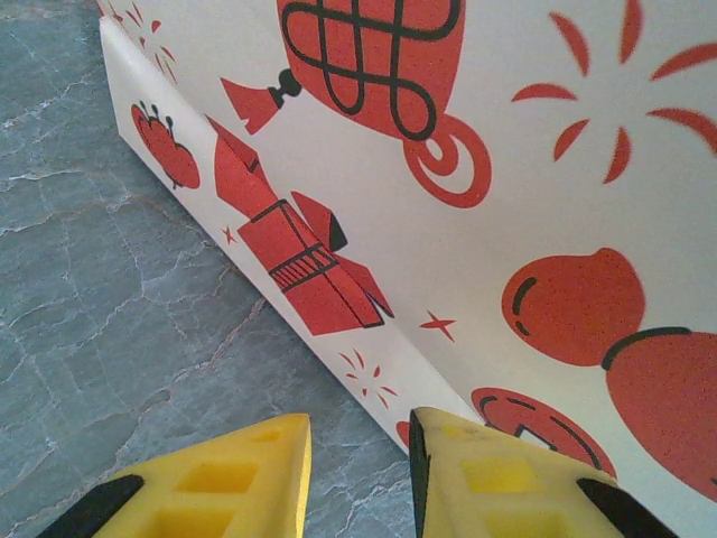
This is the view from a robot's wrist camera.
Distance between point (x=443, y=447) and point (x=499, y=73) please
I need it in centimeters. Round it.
I'd say 6 cm.
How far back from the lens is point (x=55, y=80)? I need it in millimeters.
The depth is 186 mm.
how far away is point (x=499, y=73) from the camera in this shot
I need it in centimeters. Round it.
That's 6 cm.
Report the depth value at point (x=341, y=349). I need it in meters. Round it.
Approximately 0.15 m.
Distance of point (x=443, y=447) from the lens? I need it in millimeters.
It's 72 mm away.
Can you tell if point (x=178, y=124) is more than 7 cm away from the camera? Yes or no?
Yes
